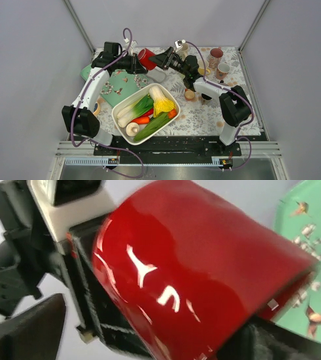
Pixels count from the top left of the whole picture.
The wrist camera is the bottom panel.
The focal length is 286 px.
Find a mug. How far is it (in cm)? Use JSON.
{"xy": [198, 287], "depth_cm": 11.1}
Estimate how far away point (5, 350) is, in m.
0.08
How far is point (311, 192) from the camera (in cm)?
59.5
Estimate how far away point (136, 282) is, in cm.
12.3
